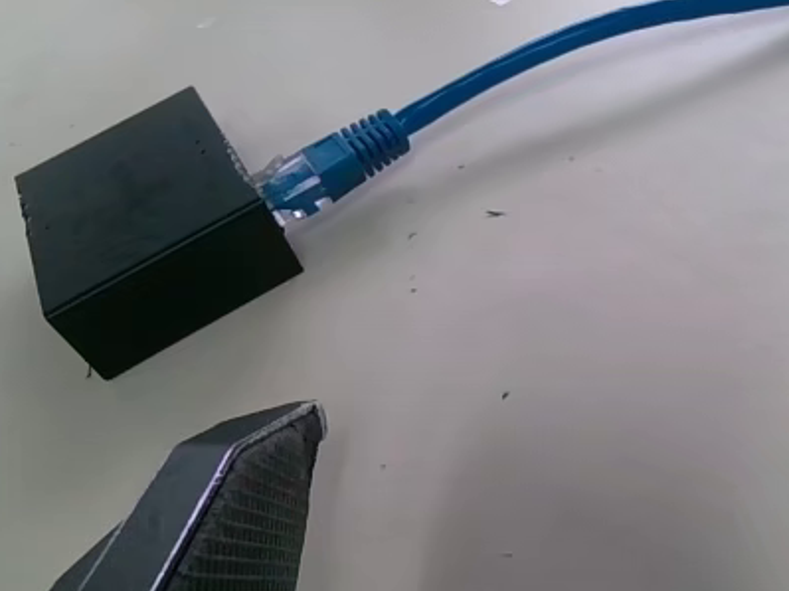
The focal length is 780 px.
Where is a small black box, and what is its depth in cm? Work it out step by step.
Pixel: (153, 234)
Edges: (38, 292), (247, 175)
Apparent span = √((247 − 38)² + (292 − 175)²) = 240 px
Physical span ≈ 4.0 cm
Depth = focal length × physical span / apparent span = 780 × 4.0 / 240 = 13.0 cm
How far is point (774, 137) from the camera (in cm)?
13.5
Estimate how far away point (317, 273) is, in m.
0.143
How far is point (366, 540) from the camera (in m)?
0.107
